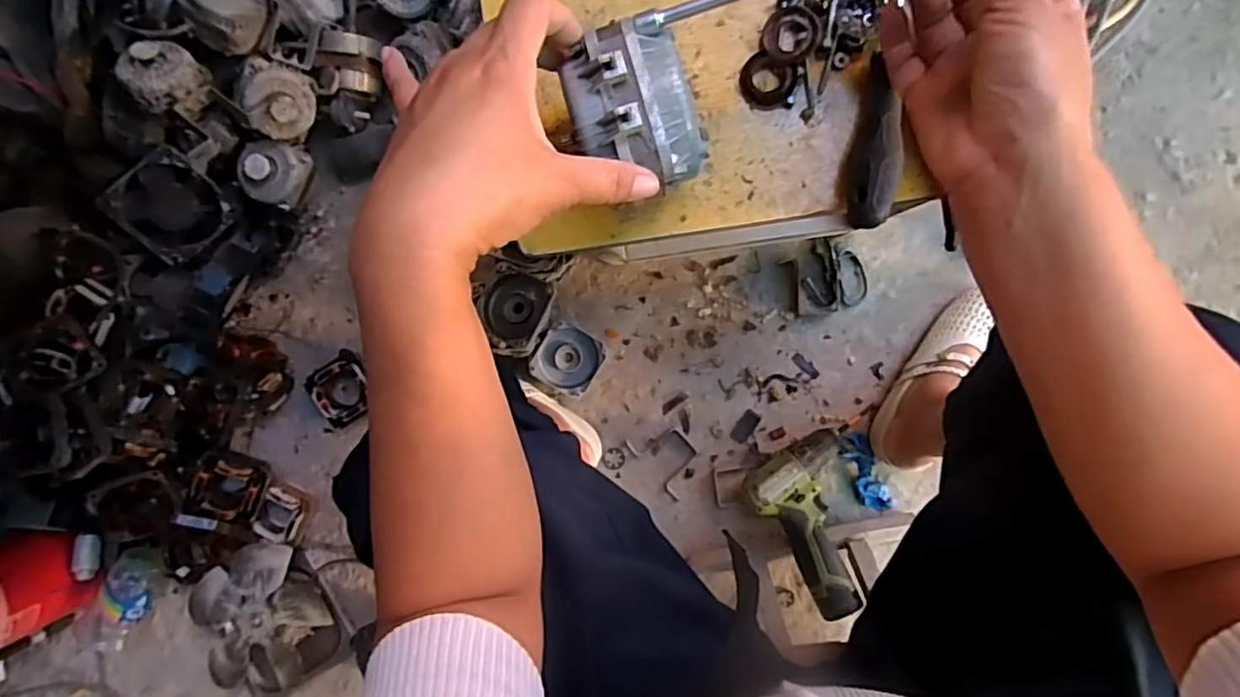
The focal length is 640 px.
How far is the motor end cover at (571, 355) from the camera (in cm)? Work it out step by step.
Edges: (584, 331), (547, 387)
Actual span ≈ 8.9 cm
Apparent span = √((584 − 547)² + (387 − 331)²) = 67 px
Depth = focal length × actual span / apparent span = 640 × 8.9 / 67 = 85.0 cm
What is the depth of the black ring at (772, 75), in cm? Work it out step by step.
Edges: (738, 80), (798, 80)
Actual span ≈ 3.7 cm
Apparent span = 798 − 738 = 60 px
Depth = focal length × actual span / apparent span = 640 × 3.7 / 60 = 39.5 cm
